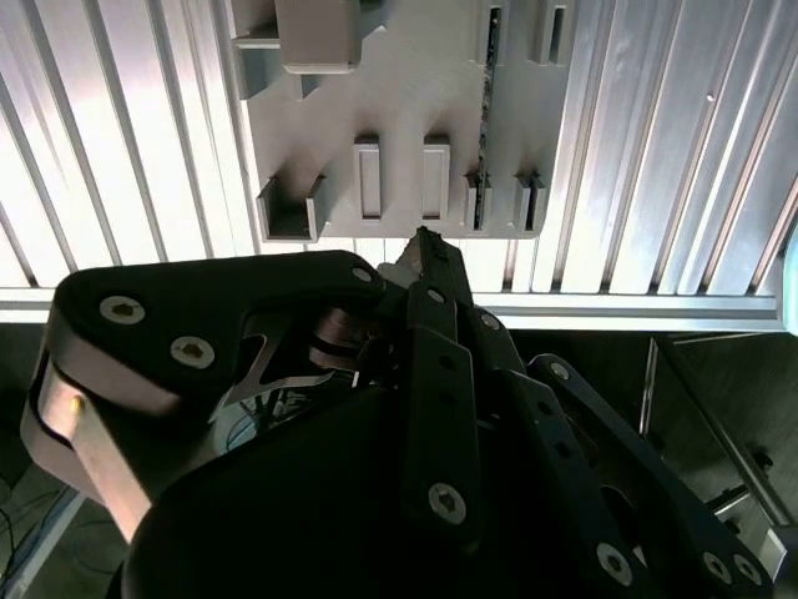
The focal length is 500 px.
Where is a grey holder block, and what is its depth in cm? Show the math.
Pixel: (530, 190)
Opposite edges: (528, 235), (533, 176)
Span in the image = sqrt((533 - 528)^2 + (235 - 176)^2) = 59 px
Real span ≈ 4.1 cm
Distance = focal length * real span / span in the image = 500 * 4.1 / 59 = 34.7 cm
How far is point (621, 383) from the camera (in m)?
1.466
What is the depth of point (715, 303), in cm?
40.3
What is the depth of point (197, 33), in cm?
31.0
